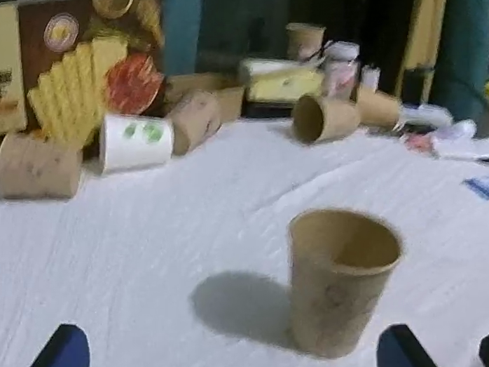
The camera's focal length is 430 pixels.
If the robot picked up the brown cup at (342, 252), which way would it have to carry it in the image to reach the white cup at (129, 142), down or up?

up

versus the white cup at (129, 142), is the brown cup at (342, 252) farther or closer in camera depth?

closer

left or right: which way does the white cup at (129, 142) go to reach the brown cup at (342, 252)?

right

